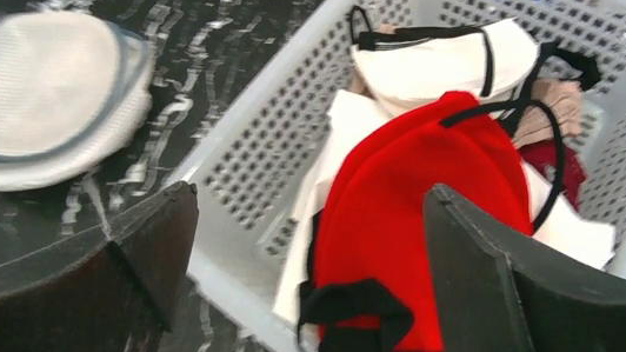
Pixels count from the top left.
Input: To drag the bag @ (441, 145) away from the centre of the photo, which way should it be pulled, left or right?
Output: right
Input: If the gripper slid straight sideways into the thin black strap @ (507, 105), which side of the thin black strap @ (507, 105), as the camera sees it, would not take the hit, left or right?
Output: right
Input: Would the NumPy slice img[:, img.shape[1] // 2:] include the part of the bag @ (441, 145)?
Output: yes
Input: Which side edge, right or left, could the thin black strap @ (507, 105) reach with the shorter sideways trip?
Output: right
